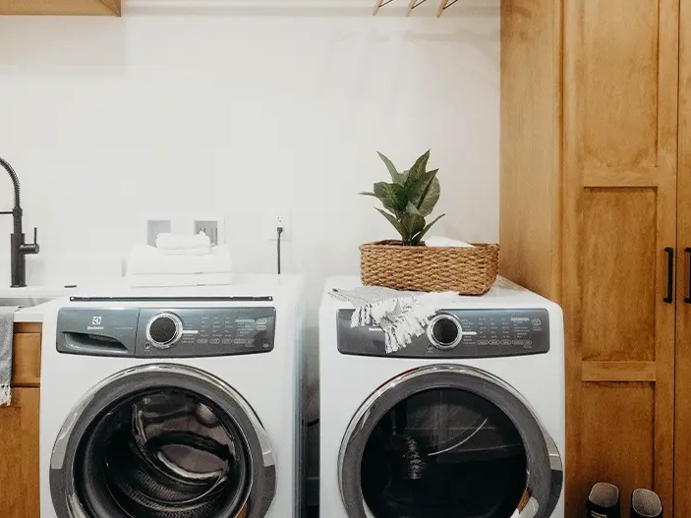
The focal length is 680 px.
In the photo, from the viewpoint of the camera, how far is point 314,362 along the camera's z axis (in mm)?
2734

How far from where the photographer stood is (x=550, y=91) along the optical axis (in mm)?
2050

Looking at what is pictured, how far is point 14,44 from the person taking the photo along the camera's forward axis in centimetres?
251

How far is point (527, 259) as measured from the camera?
7.61ft

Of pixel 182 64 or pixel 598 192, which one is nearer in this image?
pixel 598 192

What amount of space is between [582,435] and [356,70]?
1503 mm

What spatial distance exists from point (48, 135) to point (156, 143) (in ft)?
1.39

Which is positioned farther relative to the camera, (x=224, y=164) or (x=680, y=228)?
(x=224, y=164)

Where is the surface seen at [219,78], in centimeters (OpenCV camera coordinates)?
(-49, -71, 259)

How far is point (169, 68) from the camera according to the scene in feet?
8.43

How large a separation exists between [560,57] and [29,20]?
1936mm

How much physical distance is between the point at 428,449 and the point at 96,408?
878 millimetres

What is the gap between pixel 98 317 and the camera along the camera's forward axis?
1.77 meters

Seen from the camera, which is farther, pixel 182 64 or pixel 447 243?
pixel 182 64

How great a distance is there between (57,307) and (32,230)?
909 millimetres

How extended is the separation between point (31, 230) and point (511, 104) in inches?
73.8

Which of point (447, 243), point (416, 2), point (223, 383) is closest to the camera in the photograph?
point (223, 383)

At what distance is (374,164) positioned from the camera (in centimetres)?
266

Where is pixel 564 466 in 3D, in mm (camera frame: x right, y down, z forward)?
(595, 567, 1963)

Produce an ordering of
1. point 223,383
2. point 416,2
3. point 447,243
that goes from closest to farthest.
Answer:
1. point 223,383
2. point 447,243
3. point 416,2

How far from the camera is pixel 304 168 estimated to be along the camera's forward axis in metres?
2.64

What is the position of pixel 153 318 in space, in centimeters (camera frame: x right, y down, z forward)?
(-51, 16, 177)

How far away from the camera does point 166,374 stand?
1.74 m
